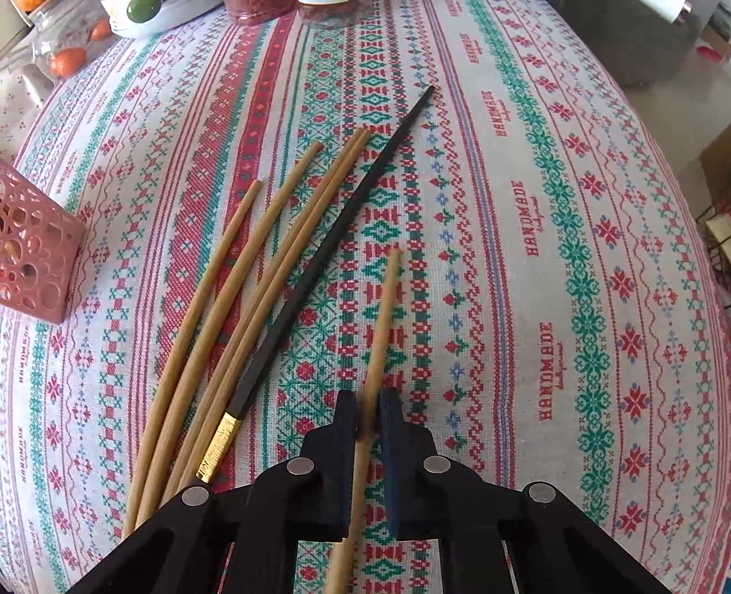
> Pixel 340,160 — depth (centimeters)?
15.1
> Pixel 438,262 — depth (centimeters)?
13.9
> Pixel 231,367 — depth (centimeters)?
12.9
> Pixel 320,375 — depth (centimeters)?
13.0
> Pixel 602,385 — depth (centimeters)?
12.0
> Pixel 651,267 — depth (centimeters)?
13.2
